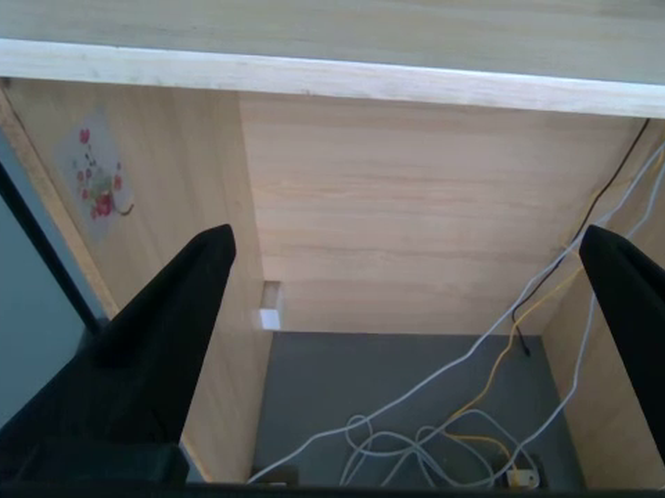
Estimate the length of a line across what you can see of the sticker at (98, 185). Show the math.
Physical span ≈ 7.4 cm
Opposite edges: (77, 127), (111, 221)
Apparent span = √((111 - 77)² + (221 - 127)²) = 100 px
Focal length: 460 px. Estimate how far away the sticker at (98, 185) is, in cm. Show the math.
Depth = focal length · physical span / apparent span = 460 · 7.4 / 100 = 34.0 cm
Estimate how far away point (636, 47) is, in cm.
25.2
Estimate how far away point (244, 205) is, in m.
0.748
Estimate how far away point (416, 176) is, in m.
0.801
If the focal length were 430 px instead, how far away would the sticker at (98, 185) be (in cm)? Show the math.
Depth = focal length · physical span / apparent span = 430 · 7.4 / 100 = 31.8 cm
